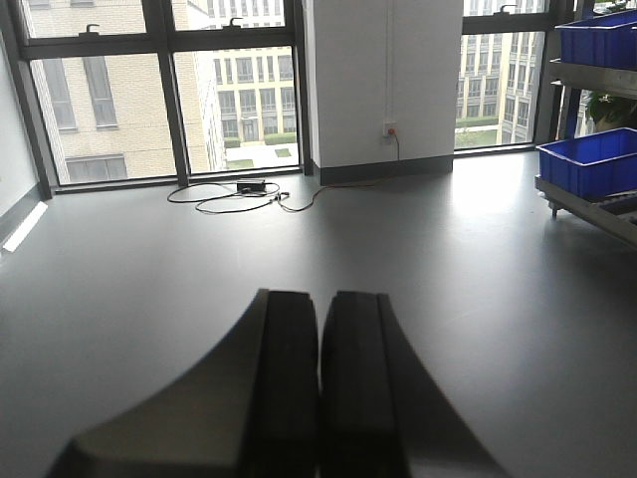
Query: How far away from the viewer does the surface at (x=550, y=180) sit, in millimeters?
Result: About 2220 mm from the camera.
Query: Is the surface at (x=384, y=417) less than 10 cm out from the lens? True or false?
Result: True
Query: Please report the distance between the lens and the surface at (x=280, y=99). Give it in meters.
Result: Maybe 3.187 m.
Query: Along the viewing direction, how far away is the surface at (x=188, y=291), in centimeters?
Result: The depth is 192.5 cm.
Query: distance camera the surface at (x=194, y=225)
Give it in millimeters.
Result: 2547 mm.
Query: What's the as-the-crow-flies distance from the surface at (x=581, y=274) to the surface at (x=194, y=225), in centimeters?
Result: Best guess: 176.3 cm.
